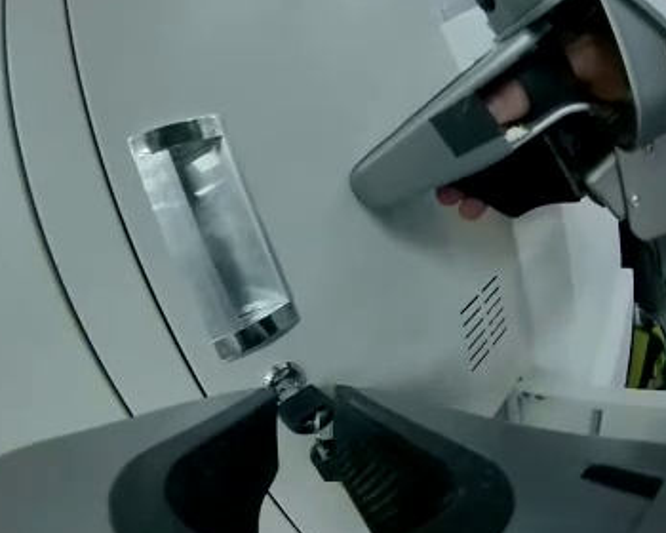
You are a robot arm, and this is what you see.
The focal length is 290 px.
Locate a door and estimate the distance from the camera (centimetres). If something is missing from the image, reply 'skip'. (326, 50), 15.2 cm
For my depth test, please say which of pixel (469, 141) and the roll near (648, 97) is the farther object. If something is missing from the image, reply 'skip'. skip
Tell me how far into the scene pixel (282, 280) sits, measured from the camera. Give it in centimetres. Somewhere near 13.8 cm.
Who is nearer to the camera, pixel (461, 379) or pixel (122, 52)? pixel (122, 52)
